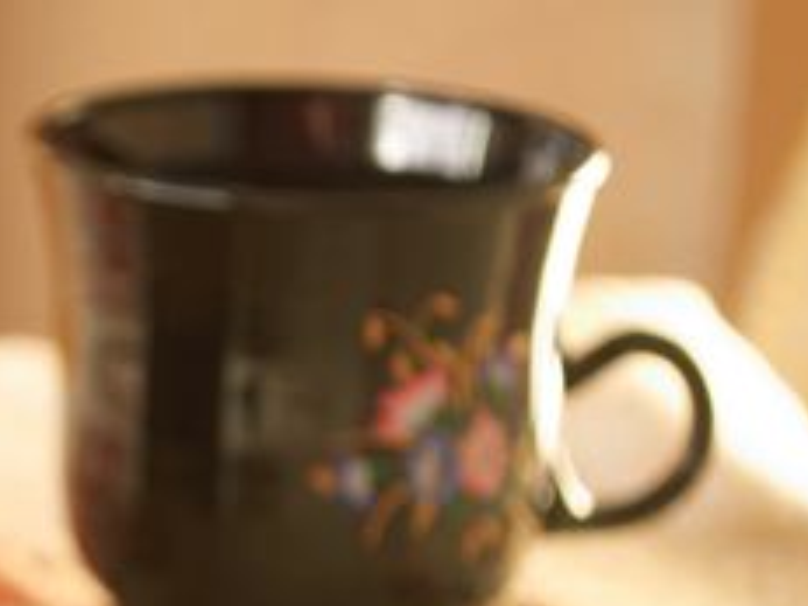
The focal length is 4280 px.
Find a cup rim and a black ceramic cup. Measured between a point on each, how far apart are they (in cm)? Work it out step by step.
Cup rim: pixel (271, 194), depth ≈ 55.6 cm
Black ceramic cup: pixel (320, 373), depth ≈ 56.7 cm
Offset in the image plane ≈ 2.4 cm
Depth offset = 56.7 - 55.6 = 1.1 cm
Straight-line distance = sqrt(offset in the image plane^2 + depth offset^2) = sqrt(2.4^2 + 1.1^2) = 2.6 cm
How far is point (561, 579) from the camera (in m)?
0.650
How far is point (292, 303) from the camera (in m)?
0.562
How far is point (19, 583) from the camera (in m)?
0.648
